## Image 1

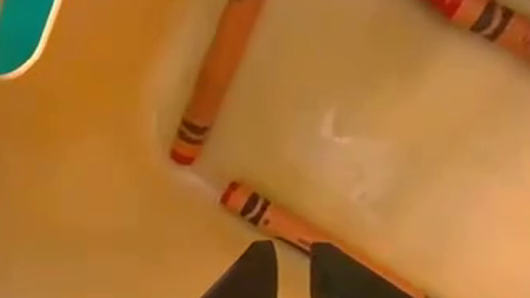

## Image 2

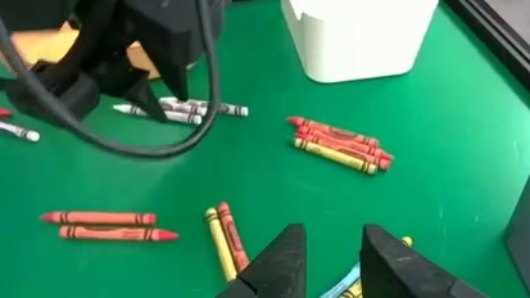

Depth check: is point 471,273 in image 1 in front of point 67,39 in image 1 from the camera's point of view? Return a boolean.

false

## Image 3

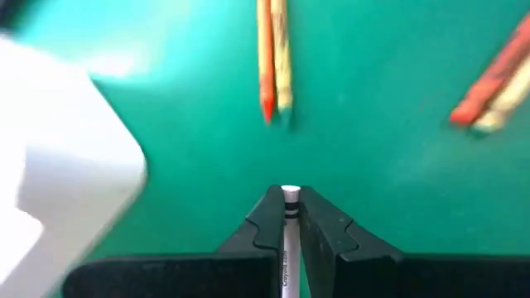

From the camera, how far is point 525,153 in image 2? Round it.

It's about 37 cm away.

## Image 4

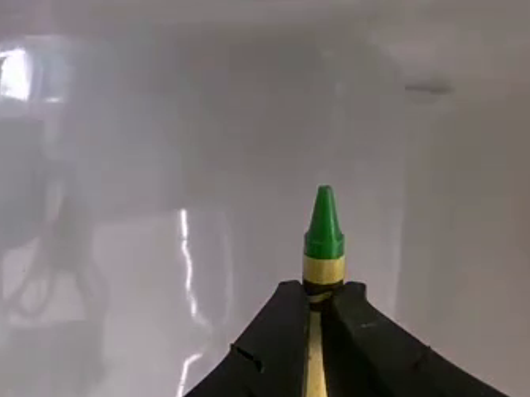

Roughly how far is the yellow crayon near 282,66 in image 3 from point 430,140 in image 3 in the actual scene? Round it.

About 9 cm.

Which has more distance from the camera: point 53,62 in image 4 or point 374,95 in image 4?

The more distant is point 374,95 in image 4.

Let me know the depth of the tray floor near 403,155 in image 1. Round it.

Looks like 15 cm.

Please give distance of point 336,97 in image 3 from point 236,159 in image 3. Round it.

Approximately 7 cm.

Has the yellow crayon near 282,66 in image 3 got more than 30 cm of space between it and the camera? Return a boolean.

false

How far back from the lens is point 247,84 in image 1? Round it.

15 cm from the camera.

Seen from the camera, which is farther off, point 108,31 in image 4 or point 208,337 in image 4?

Point 208,337 in image 4 is further away.

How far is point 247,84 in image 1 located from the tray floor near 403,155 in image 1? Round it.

It's about 5 cm.

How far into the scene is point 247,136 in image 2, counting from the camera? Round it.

Roughly 40 cm.

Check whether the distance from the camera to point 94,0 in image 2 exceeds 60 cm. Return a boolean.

false

